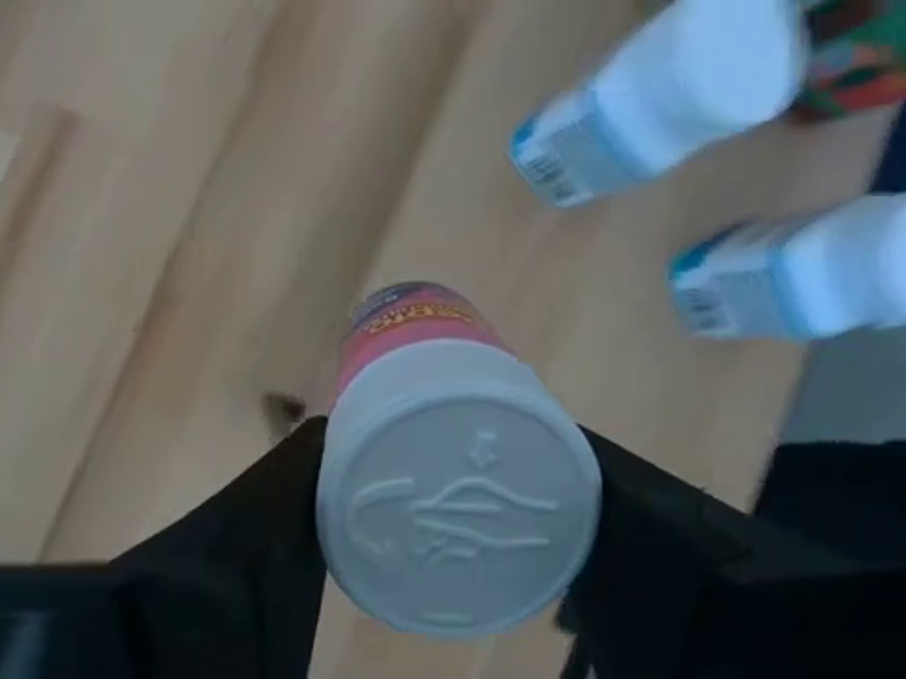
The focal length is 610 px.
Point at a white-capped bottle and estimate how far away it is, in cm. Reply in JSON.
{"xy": [869, 264], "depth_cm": 17.8}
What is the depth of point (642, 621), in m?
0.072
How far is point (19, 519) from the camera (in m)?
0.329
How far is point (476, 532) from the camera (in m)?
0.082
